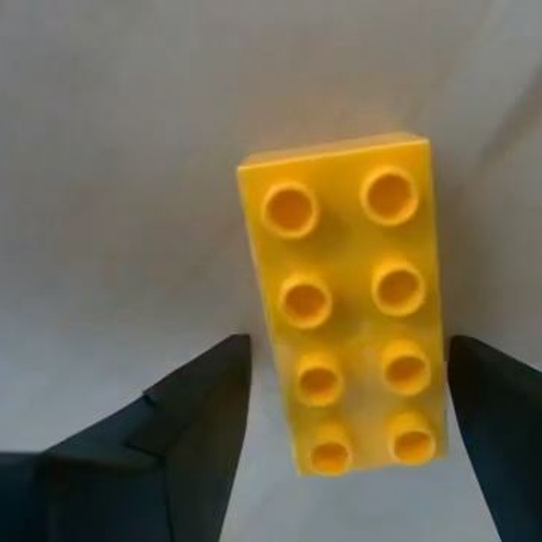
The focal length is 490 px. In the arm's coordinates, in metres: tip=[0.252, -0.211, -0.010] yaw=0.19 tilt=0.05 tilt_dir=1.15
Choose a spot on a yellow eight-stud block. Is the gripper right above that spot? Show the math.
Yellow eight-stud block: at (348, 307)
Where the gripper would land: (358, 360)
Gap right in the picture ~ -0.004 m
Gap up in the picture ~ 0.019 m
Picture right, in the arm's axes = (cos(yaw), sin(yaw)) = (cos(0.19), sin(0.19)) = (0.982, 0.189)
Picture up, in the arm's axes = (-sin(yaw), cos(yaw)) = (-0.189, 0.982)
Move = gap right * picture right + gap up * picture up = -0.004 * (0.982, 0.189) + 0.019 * (-0.189, 0.982) = (-0.008, 0.018) m
New position = tip + move = (0.252, -0.211) + (-0.008, 0.018) = (0.244, -0.193) m
Distance to move = sqrt((-0.008)**2 + 0.018**2) = 0.01970 m
Lined up (within 0.02 m)? 0.01970 < 0.02, so yes
